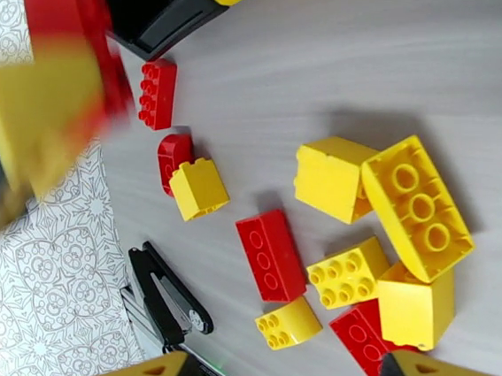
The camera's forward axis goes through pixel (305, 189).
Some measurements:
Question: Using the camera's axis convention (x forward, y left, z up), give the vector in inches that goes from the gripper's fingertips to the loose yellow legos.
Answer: (3.3, -2.0, 1.1)

